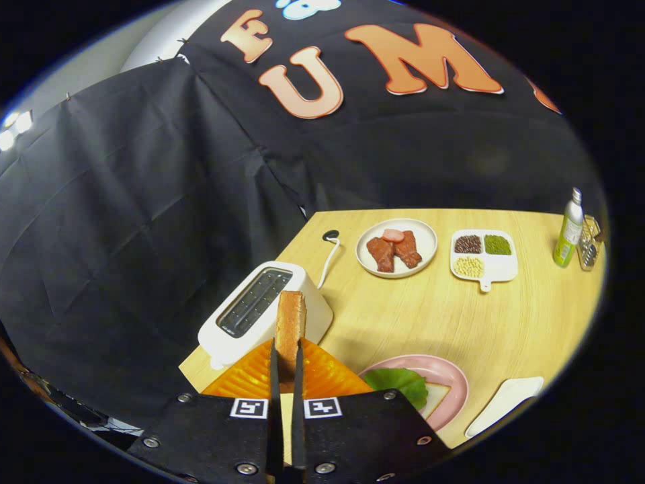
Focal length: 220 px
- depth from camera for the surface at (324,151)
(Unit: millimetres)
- 833 mm from the camera.
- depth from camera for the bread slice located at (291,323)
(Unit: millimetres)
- 136 mm from the camera.
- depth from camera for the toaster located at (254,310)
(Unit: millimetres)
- 298 mm from the camera.
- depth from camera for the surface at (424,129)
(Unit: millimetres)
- 515 mm from the camera.
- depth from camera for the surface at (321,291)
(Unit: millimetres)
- 507 mm from the camera.
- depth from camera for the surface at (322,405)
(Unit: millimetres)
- 59 mm from the camera.
